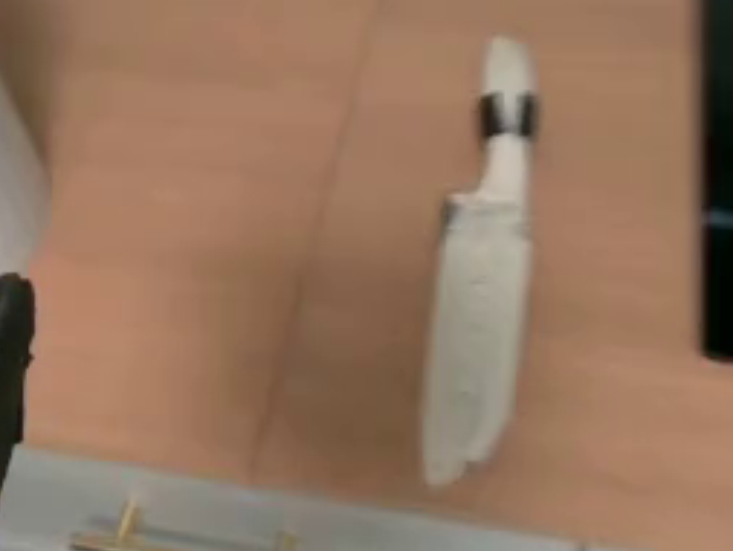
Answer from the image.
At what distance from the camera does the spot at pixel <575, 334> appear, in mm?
454 mm.
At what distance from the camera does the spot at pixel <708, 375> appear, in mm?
442 mm.
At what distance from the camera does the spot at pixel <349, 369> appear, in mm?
442 mm.
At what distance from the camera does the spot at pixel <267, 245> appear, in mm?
481 mm.
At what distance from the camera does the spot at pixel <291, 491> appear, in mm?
411 mm.
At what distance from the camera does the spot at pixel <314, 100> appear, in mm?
534 mm.
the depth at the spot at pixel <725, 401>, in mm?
436 mm.
